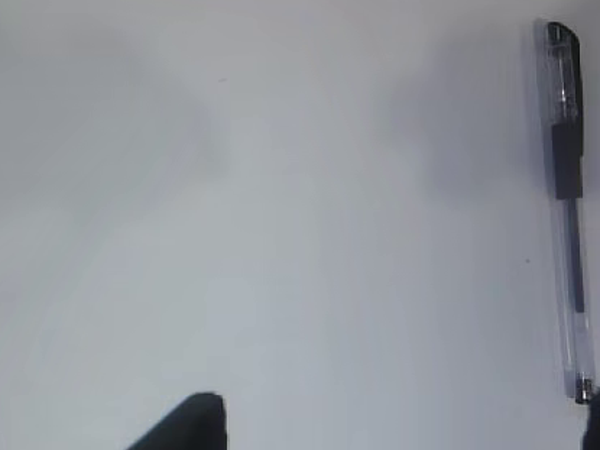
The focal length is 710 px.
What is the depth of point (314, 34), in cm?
27.2
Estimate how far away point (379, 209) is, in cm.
27.9
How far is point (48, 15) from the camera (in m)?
0.262
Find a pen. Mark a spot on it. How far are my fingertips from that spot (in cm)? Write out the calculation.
Where the fingertips would meet: at (405, 443), depth: about 12.0 cm
Pen: at (567, 206), depth: about 28.6 cm
Ahead = object depth - fingertip depth = 28.6 - 12.0 = 16.6 cm
Right of the fingertips: about 6.8 cm
Down from the fingertips: about -5.2 cm
Straight-line distance = sqrt(ahead^2 + right^2 + down^2) = sqrt(16.6^2 + 6.8^2 + (-5.2)^2) = 18.7 cm
